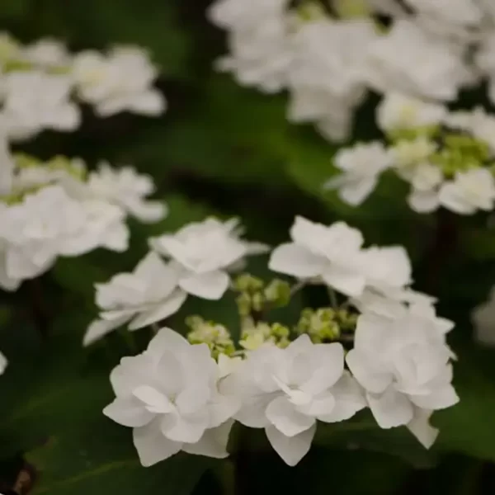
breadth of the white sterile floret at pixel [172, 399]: 0.042m.
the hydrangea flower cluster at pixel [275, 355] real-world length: 0.126m.
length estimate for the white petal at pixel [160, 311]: 0.025m.
